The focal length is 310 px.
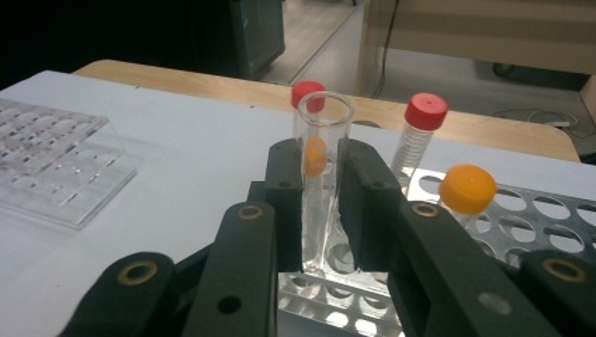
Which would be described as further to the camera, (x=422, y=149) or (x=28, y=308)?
(x=28, y=308)

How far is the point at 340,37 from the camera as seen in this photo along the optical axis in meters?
2.520

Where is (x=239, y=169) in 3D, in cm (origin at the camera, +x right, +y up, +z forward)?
(-6.3, -0.1, 33.2)

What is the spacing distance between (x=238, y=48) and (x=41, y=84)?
45.01 inches

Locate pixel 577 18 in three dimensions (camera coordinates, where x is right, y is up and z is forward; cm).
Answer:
(103.6, 55.5, 113.1)

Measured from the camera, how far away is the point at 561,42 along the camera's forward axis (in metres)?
1.192

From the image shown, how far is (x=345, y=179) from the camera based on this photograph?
0.093 meters

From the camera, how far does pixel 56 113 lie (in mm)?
294

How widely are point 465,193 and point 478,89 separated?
6.696ft

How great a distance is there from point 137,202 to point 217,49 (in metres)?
1.365

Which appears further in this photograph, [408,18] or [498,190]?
[408,18]

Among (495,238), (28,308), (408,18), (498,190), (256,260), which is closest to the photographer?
(256,260)

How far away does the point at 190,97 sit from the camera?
17.59 inches

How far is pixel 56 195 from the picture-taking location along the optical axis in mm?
259

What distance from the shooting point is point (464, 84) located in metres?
1.871

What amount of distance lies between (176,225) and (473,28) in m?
1.427

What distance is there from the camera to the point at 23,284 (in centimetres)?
24.0

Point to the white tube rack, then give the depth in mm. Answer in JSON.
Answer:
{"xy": [534, 211], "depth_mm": 187}
